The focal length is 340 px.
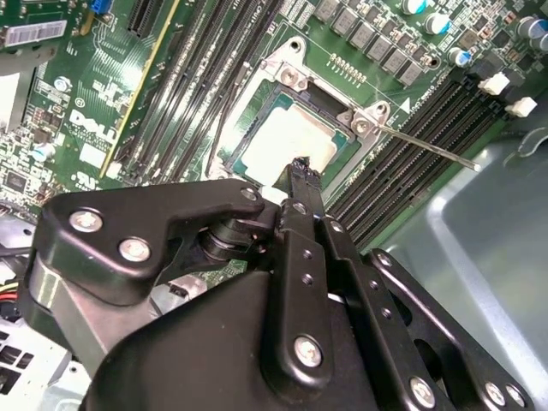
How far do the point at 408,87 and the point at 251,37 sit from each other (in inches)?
3.31

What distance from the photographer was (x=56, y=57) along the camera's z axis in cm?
17.1

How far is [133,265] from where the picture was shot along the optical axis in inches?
2.58

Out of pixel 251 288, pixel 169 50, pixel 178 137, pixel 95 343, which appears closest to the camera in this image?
pixel 95 343

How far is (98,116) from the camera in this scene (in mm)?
187

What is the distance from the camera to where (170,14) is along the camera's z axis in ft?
0.43

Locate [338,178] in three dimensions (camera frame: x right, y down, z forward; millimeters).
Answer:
(39, -15, 202)

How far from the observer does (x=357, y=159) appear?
196mm

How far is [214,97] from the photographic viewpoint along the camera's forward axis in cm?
17.8

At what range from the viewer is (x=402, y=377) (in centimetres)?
6.7

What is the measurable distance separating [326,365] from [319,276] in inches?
1.10

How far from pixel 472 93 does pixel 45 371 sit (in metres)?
0.31

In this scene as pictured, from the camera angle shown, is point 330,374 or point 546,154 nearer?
point 330,374

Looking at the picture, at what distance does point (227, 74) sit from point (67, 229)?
0.426 ft

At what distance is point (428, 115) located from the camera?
176mm

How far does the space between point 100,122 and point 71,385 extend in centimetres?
14.7

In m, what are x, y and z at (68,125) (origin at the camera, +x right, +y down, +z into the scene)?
(-0.116, -0.045, 0.191)

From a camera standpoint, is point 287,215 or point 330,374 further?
point 287,215

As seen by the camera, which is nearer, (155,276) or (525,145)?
(155,276)

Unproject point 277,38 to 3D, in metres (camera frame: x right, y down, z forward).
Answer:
(0.002, -0.080, 0.163)

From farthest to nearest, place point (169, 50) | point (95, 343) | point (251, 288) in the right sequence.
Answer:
1. point (169, 50)
2. point (251, 288)
3. point (95, 343)

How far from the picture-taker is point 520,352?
0.419ft

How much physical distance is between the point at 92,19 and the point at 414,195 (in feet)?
0.64
